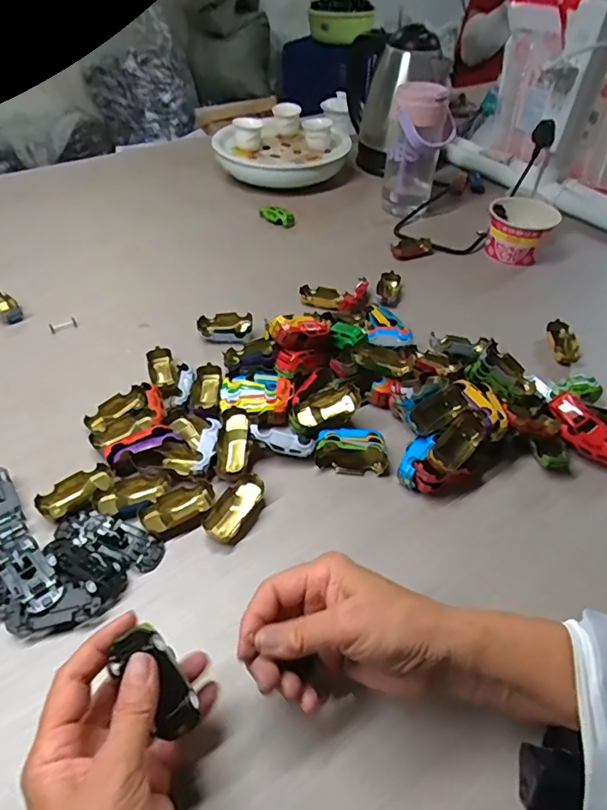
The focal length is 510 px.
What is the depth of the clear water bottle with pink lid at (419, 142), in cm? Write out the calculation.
Endpoints: (425, 82), (407, 215)
True span ≈ 21.0 cm
Apparent span = √((425 - 407)² + (215 - 82)²) = 134 px
Distance = focal length · true span / apparent span = 510 · 21.0 / 134 = 79.9 cm
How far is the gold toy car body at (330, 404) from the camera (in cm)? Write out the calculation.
Endpoints: (290, 420), (361, 397)
True span ≈ 7.3 cm
Apparent span = √((361 - 290)² + (420 - 397)²) = 75 px
Distance = focal length · true span / apparent span = 510 · 7.3 / 75 = 49.6 cm
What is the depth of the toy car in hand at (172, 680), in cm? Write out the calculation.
Endpoints: (121, 636), (191, 730)
True span ≈ 6.6 cm
Apparent span = √((191 - 121)² + (730 - 636)²) = 117 px
Distance = focal length · true span / apparent span = 510 · 6.6 / 117 = 28.8 cm
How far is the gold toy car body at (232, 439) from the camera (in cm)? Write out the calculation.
Endpoints: (235, 408), (231, 480)
True span ≈ 6.8 cm
Apparent span = √((235 - 231)² + (480 - 408)²) = 72 px
Distance = focal length · true span / apparent span = 510 · 6.8 / 72 = 48.2 cm
